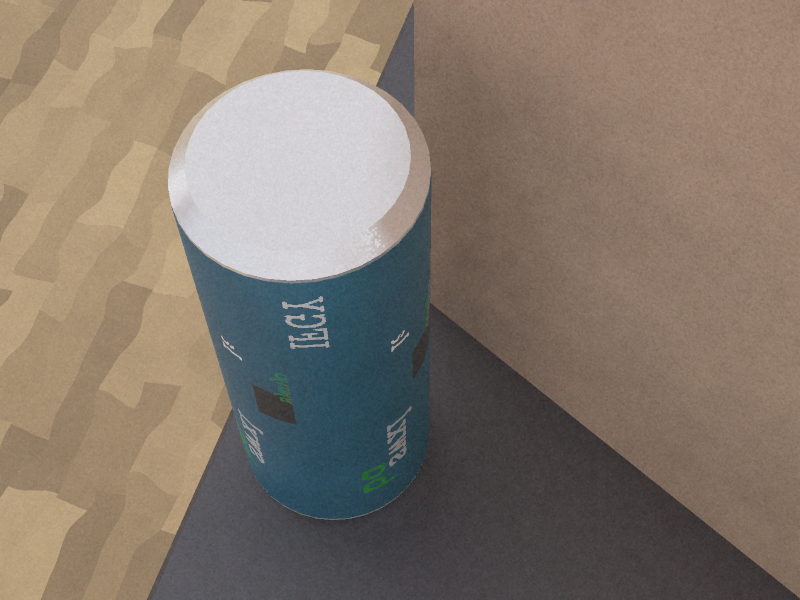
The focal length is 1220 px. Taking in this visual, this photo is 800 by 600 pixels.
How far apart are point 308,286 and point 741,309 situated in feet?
0.312

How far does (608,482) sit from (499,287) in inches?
2.56

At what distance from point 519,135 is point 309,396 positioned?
77 millimetres

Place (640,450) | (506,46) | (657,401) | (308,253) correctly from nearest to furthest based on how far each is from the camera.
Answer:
1. (308,253)
2. (506,46)
3. (657,401)
4. (640,450)

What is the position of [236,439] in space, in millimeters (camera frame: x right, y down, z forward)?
(-48, 41, 358)

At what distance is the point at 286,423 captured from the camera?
0.289 metres

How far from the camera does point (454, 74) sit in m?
0.283

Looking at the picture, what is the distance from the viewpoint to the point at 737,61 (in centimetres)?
21.4

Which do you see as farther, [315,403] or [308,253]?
[315,403]

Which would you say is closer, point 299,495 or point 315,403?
point 315,403

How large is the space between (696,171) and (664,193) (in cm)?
1.3

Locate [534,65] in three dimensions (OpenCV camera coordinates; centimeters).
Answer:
(2.8, -5.0, 25.8)

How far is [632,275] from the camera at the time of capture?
28.5 cm

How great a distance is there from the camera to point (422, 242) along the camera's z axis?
25.1 cm

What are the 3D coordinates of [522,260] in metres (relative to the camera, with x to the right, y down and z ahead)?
(0.032, -0.010, 0.319)

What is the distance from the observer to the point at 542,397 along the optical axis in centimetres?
36.3

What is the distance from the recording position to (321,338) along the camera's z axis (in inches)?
9.91

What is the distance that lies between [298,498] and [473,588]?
54 millimetres

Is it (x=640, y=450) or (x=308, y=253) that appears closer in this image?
(x=308, y=253)

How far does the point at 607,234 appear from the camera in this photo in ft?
0.921

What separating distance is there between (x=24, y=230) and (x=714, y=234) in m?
1.010

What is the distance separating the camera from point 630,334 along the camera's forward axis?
303mm

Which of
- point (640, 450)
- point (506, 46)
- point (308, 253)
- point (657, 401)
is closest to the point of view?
point (308, 253)
